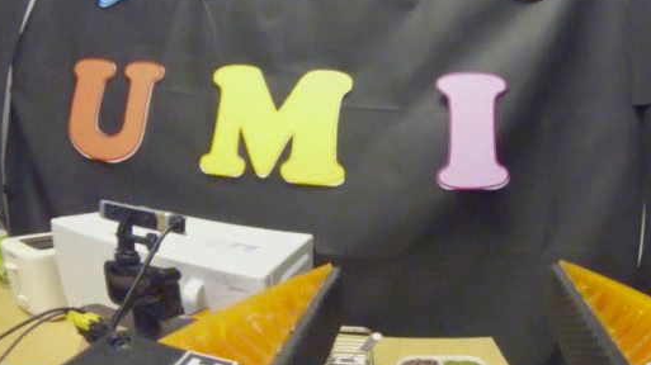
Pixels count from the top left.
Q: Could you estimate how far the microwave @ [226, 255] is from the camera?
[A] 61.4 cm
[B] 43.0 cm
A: A
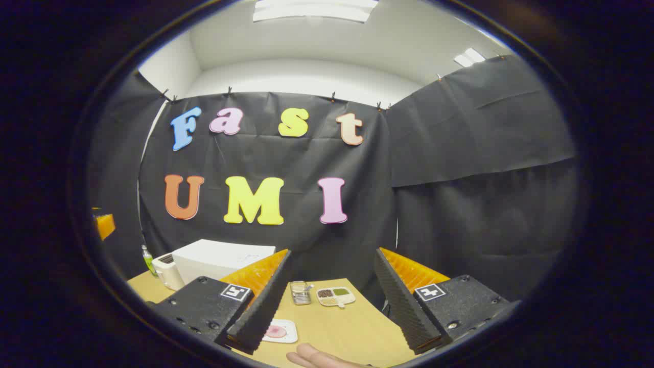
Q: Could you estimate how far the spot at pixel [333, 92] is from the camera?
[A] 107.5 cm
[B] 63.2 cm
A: A
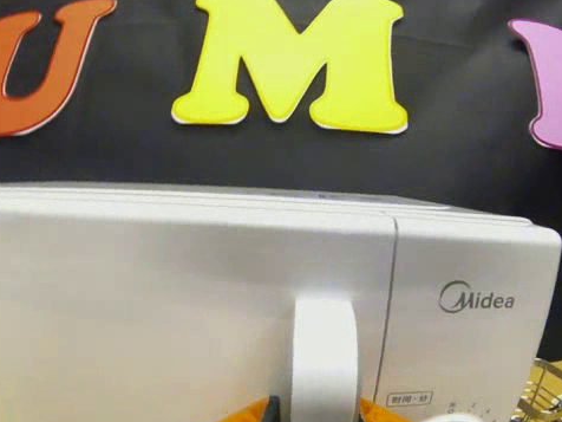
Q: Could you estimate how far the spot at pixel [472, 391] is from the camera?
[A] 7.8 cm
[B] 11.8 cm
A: B
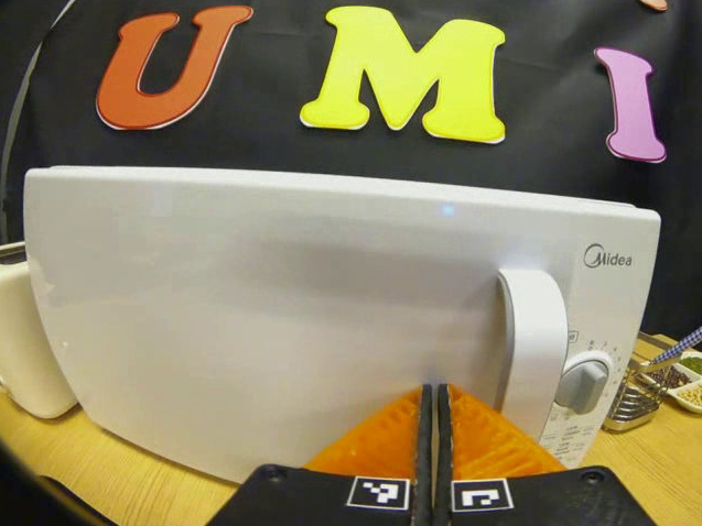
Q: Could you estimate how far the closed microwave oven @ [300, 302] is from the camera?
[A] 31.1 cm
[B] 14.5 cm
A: B
